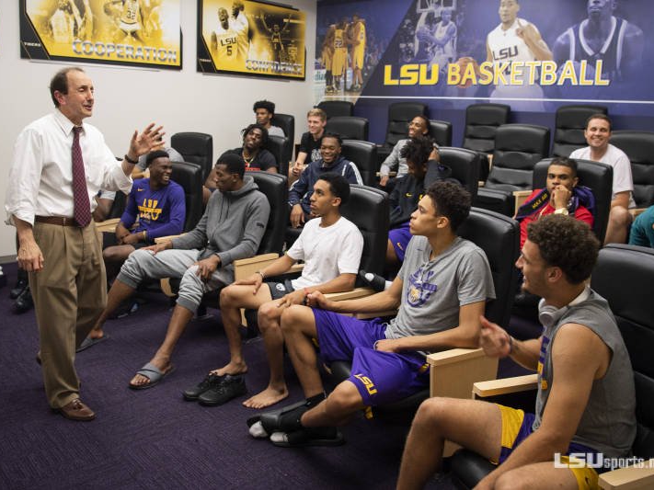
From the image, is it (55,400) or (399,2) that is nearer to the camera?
(55,400)

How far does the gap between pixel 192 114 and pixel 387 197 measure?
4.48m

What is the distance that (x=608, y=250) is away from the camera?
1.85m

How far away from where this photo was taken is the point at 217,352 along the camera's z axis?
353cm

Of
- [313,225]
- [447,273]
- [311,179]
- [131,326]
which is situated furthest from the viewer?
[311,179]

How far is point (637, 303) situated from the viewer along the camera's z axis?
1.73 meters

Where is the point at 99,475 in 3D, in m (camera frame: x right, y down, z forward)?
(-0.86, 0.88, 2.31)

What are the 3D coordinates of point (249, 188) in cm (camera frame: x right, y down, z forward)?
(-46, -34, 360)

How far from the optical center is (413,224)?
96.9 inches

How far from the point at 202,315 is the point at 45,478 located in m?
1.90

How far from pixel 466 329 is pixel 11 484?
5.83 feet

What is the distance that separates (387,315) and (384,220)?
519 millimetres

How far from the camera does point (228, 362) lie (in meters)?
3.39

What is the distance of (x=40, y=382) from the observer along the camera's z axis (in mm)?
3108

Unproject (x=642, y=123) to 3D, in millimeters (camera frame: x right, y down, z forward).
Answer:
(2981, -1147, 5744)

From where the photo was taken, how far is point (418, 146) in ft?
13.0

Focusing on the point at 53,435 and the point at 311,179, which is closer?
the point at 53,435

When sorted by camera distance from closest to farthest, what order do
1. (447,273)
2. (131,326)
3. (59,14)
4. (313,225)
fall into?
(447,273) < (313,225) < (131,326) < (59,14)

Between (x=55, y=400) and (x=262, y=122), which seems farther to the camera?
(x=262, y=122)

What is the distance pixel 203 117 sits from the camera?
7.07 meters

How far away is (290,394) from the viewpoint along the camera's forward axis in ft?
9.77

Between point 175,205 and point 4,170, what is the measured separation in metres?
2.39

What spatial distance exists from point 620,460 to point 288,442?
1.32m
